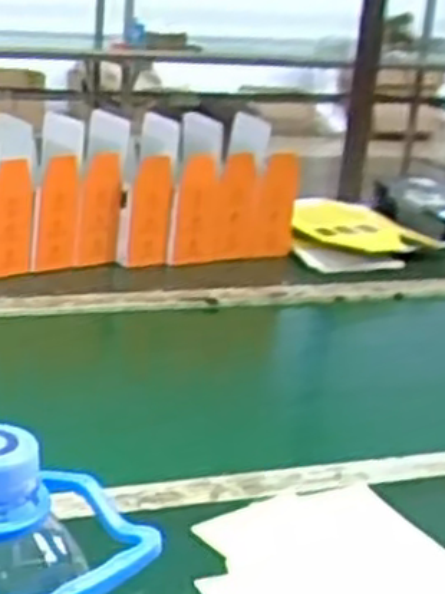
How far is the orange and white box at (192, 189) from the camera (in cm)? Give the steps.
Edges: (205, 115), (189, 264)
True size ≈ 19.2 cm
Size in the image = √((205 - 189)² + (264 - 115)²) = 150 px
Focal length ≈ 1030 px
Distance = focal length × true size / size in the image = 1030 × 19.2 / 150 = 131.8 cm
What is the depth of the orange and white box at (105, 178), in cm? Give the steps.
Edges: (110, 112), (91, 265)
True size ≈ 19.6 cm
Size in the image = √((110 - 91)² + (265 - 112)²) = 154 px
Distance = focal length × true size / size in the image = 1030 × 19.6 / 154 = 131.1 cm
